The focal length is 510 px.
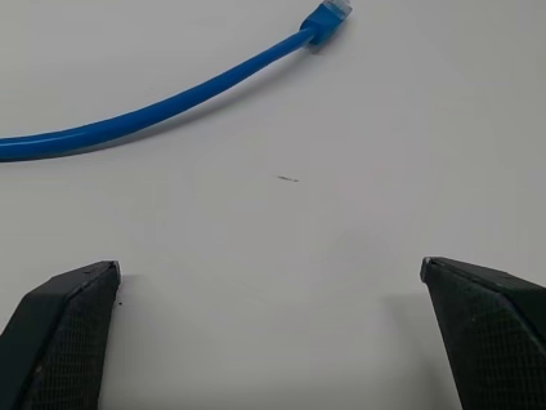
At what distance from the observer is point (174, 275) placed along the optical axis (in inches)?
4.38

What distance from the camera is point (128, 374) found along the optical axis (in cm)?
9.3

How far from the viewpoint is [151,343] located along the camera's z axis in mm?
99

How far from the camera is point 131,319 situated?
10.2 centimetres

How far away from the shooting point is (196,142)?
142 mm

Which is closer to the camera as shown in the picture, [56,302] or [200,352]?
[56,302]

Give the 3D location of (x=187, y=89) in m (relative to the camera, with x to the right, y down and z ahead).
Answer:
(-0.024, -0.032, 0.140)

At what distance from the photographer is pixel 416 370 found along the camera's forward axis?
0.105 metres

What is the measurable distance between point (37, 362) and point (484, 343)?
6.6cm

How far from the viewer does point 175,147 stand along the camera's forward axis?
0.139 metres

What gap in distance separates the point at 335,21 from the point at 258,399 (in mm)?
131

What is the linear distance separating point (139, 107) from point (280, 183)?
0.152ft

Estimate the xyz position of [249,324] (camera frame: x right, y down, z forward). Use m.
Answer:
(-0.005, 0.025, 0.107)

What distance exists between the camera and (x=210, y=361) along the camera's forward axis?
0.327 ft

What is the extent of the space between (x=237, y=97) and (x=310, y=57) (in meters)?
0.040

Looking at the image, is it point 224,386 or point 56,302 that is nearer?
point 56,302

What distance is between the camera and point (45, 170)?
124 millimetres

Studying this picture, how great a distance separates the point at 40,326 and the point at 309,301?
62mm

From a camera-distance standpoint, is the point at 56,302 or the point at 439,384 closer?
the point at 56,302

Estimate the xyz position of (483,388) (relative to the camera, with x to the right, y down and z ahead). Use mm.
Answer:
(33, 29, 81)
